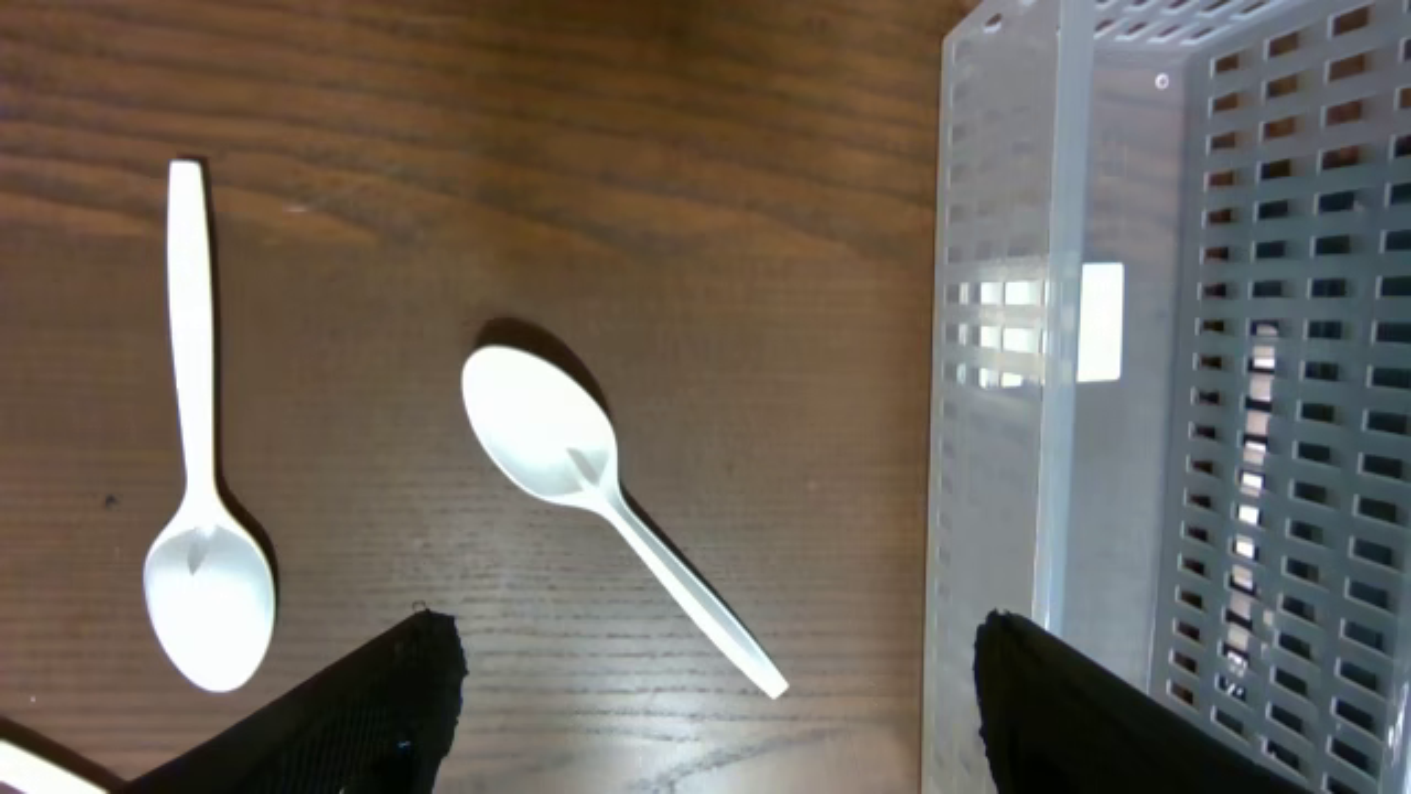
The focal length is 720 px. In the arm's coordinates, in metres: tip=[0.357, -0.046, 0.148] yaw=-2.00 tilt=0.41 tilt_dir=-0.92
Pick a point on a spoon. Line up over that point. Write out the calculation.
Spoon: at (541, 426)
Going straight down, the gripper lands at: (617, 452)
Error right in the image ≈ -0.025 m
Error up in the image ≈ 0.009 m
Image right, in the arm's axes = (cos(yaw), sin(yaw)) = (cos(-2.00), sin(-2.00)) = (-0.416, -0.909)
Image up, in the arm's axes = (-sin(yaw), cos(yaw)) = (0.909, -0.416)
Move = error right * image right + error up * image up = -0.025 * (-0.416, -0.909) + 0.009 * (0.909, -0.416) = (0.019, 0.019) m
Goal = tip + move = (0.357, -0.046) + (0.019, 0.019) = (0.376, -0.027) m
Length of the move = sqrt(0.019^2 + 0.019^2) = 0.027 m
Lined up already (within 0.02 m)? 0.027 >= 0.02, so no
